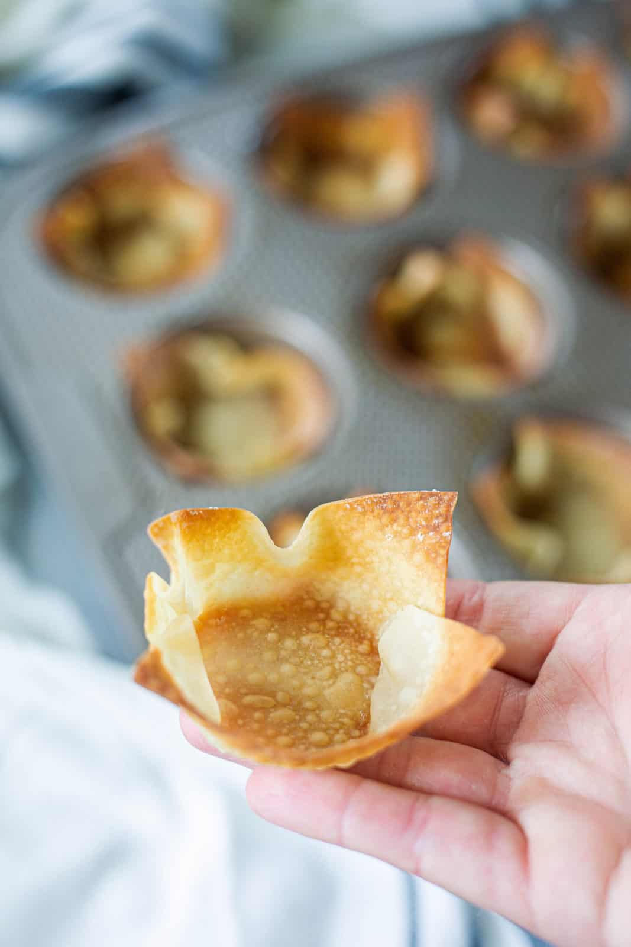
Work out how far the shiny baked pastry at (311, 628) is from the camera's viewpoint. About 28.6 centimeters
If you measured from the camera, how much farther would pixel (77, 432) be than pixel (548, 639)? About 11.3 centimeters
Q: distance between pixel (548, 639) and the shiny baked pastry at (311, 628)? About 5.6 centimeters
Range to pixel (486, 479)? About 42.8 centimeters
I'd like the distance from the camera to pixel (312, 706). About 27.6 centimeters
